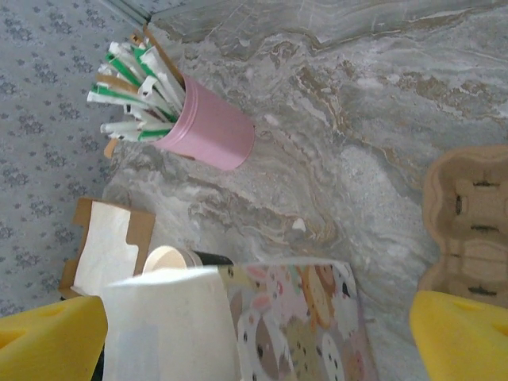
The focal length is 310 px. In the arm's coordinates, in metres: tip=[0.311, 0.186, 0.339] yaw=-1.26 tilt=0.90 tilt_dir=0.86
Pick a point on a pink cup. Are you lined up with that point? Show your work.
Pink cup: pixel (212, 132)
Going straight down, the gripper lands at: (412, 286)
Gap right in the picture ≈ -0.216 m
Gap up in the picture ≈ 0.212 m
Picture right, in the arm's axes = (cos(yaw), sin(yaw)) = (cos(-1.26), sin(-1.26)) = (0.306, -0.952)
Picture up, in the arm's axes = (-sin(yaw), cos(yaw)) = (0.952, 0.306)
Move = gap right × picture right + gap up × picture up = -0.216 × (0.306, -0.952) + 0.212 × (0.952, 0.306) = (0.136, 0.271) m
Goal = tip + move = (0.311, 0.186) + (0.136, 0.271) = (0.447, 0.457) m
Distance to move = √(0.136² + 0.271²) = 0.303 m
Lined up (within 0.02 m)? 0.303 ≥ 0.02, so no
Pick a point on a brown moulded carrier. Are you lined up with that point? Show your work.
Brown moulded carrier: pixel (466, 182)
Going straight down, the gripper lands at: (412, 286)
Gap right in the picture ≈ 0.070 m
Gap up in the picture ≈ 0.103 m
Picture right, in the arm's axes = (cos(yaw), sin(yaw)) = (cos(-1.26), sin(-1.26)) = (0.306, -0.952)
Picture up, in the arm's axes = (-sin(yaw), cos(yaw)) = (0.952, 0.306)
Move = gap right × picture right + gap up × picture up = 0.070 × (0.306, -0.952) + 0.103 × (0.952, 0.306) = (0.119, -0.035) m
Goal = tip + move = (0.311, 0.186) + (0.119, -0.035) = (0.430, 0.151) m
Distance to move = √(0.119² + (-0.035)²) = 0.124 m
Lined up (within 0.02 m)? 0.124 ≥ 0.02, so no
